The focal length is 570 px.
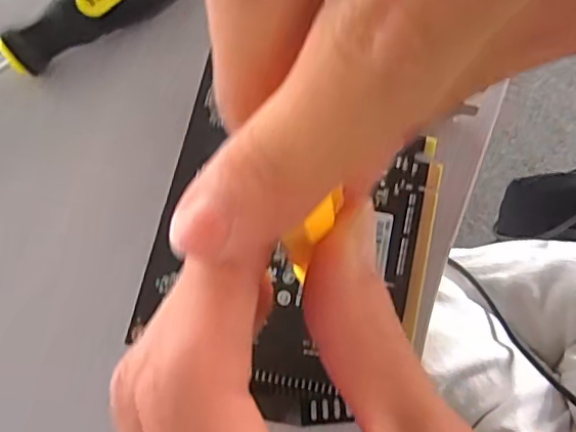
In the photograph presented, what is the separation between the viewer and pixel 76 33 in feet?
1.003

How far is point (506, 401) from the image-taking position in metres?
0.348

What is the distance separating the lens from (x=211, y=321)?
94 mm

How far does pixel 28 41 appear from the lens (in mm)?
302

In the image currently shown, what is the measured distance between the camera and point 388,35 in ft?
0.253

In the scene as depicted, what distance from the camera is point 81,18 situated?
30.2cm

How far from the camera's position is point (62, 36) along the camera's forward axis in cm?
30.5

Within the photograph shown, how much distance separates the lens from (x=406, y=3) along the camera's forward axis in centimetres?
7.6
